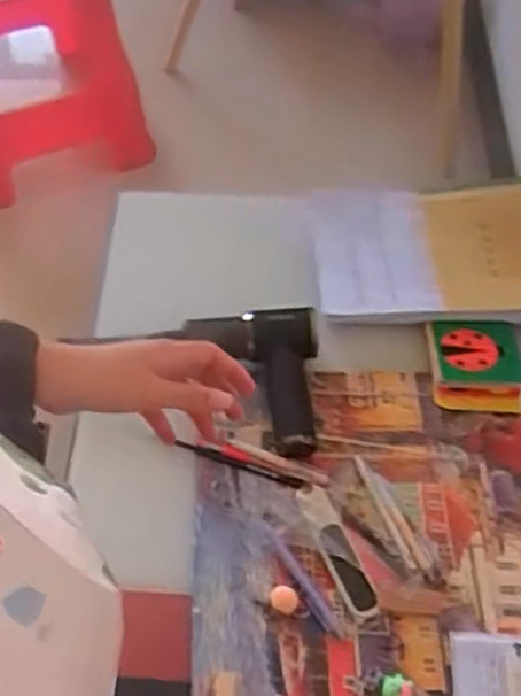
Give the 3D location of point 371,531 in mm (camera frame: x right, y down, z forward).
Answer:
(118, 195, 876)

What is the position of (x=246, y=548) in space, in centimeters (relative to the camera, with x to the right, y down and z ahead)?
(-1.5, 21.3, 86.2)

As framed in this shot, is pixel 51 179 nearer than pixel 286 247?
No

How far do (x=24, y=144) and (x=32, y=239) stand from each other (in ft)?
0.64

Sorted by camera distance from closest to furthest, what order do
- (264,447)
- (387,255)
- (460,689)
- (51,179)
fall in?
(460,689) < (264,447) < (387,255) < (51,179)

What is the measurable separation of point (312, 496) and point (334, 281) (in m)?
0.32

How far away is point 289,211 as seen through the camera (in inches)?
43.48

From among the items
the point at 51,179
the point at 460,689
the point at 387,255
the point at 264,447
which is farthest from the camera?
the point at 51,179

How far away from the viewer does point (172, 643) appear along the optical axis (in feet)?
2.63

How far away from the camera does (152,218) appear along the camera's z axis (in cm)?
117.9

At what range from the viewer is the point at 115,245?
4.026 feet

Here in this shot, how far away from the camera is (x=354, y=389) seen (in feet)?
3.24

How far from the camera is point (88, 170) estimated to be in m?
1.60

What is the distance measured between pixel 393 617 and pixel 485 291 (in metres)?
0.45

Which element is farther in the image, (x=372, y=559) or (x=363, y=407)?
(x=363, y=407)

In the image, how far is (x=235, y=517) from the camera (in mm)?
882

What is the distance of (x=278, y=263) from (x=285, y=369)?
196 millimetres

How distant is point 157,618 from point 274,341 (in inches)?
13.74

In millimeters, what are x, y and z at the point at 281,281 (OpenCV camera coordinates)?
(28, -88, 1129)

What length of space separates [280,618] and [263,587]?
36 millimetres

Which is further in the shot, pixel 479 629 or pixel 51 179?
pixel 51 179

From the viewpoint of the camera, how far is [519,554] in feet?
2.88

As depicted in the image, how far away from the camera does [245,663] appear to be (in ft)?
2.59
